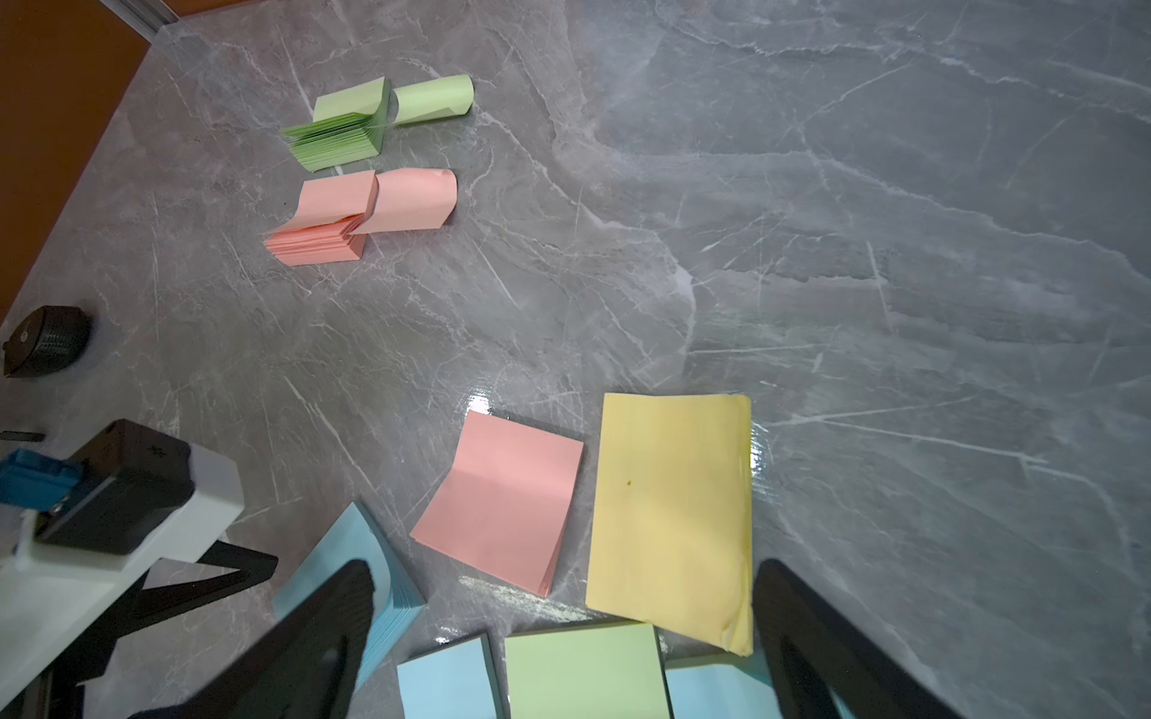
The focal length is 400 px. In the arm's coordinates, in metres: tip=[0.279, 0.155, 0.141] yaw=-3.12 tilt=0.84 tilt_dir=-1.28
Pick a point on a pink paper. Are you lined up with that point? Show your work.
Pink paper: at (493, 517)
Where the gripper would land if lowered straight down: (630, 539)
Gap right in the picture ≈ -0.074 m
Gap up in the picture ≈ 0.008 m
Picture right, in the arm's axes = (cos(yaw), sin(yaw)) = (cos(-3.12), sin(-3.12)) = (-1.000, -0.022)
Picture up, in the arm's axes = (-sin(yaw), cos(yaw)) = (0.022, -1.000)
Move = gap right × picture right + gap up × picture up = -0.074 × (-1.000, -0.022) + 0.008 × (0.022, -1.000) = (0.074, -0.006) m
Target = tip + move = (0.279, 0.155) + (0.074, -0.006) = (0.353, 0.149) m
Distance to move = √(0.074² + (-0.006)²) = 0.074 m
Lined up (within 0.02 m)? 0.074 ≥ 0.02, so no
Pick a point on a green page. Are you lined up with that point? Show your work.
Green page: at (581, 672)
Where the gripper would land if lowered straight down: (630, 539)
Gap right in the picture ≈ -0.026 m
Gap up in the picture ≈ -0.056 m
Picture right, in the arm's axes = (cos(yaw), sin(yaw)) = (cos(-3.12), sin(-3.12)) = (-1.000, -0.022)
Picture up, in the arm's axes = (-sin(yaw), cos(yaw)) = (0.022, -1.000)
Move = gap right × picture right + gap up × picture up = -0.026 × (-1.000, -0.022) + (-0.056) × (0.022, -1.000) = (0.025, 0.057) m
Target = tip + move = (0.279, 0.155) + (0.025, 0.057) = (0.304, 0.212) m
Distance to move = √(0.025² + 0.057²) = 0.062 m
Lined up (within 0.02 m)? 0.062 ≥ 0.02, so no
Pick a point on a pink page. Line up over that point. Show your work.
Pink page: at (337, 198)
Where the gripper would land if lowered straight down: (630, 539)
Gap right in the picture ≈ -0.238 m
Gap up in the picture ≈ 0.241 m
Picture right, in the arm's axes = (cos(yaw), sin(yaw)) = (cos(-3.12), sin(-3.12)) = (-1.000, -0.022)
Picture up, in the arm's axes = (-sin(yaw), cos(yaw)) = (0.022, -1.000)
Move = gap right × picture right + gap up × picture up = -0.238 × (-1.000, -0.022) + 0.241 × (0.022, -1.000) = (0.243, -0.236) m
Target = tip + move = (0.279, 0.155) + (0.243, -0.236) = (0.522, -0.081) m
Distance to move = √(0.243² + (-0.236)²) = 0.339 m
Lined up to begin with (within 0.02 m)? 0.339 ≥ 0.02, so no
